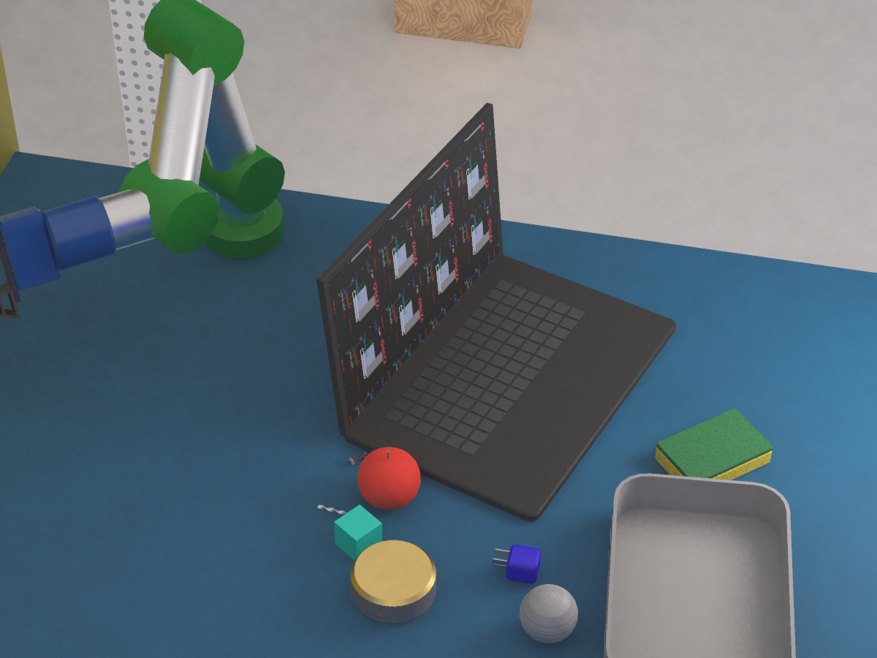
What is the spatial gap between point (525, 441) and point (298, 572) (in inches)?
11.44

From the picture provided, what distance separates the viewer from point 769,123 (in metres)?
3.54

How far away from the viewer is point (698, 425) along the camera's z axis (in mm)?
2022

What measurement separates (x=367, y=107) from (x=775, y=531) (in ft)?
5.94

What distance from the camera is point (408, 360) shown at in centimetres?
210.6

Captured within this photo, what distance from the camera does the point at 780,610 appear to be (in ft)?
6.12

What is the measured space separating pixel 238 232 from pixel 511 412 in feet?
1.38

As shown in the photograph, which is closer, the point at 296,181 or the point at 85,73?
the point at 296,181

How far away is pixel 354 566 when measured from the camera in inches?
73.29

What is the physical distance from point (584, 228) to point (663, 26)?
2.170 ft

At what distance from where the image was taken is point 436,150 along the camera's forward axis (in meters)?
3.48

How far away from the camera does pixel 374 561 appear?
186.7 cm

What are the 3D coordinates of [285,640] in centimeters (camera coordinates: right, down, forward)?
(-15.0, 30.4, 183.8)

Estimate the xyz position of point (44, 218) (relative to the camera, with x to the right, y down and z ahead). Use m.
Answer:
(-0.414, -0.116, 1.975)

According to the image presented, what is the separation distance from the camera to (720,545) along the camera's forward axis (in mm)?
1927

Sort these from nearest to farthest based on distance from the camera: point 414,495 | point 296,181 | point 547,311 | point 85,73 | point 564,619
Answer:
point 564,619
point 414,495
point 547,311
point 296,181
point 85,73
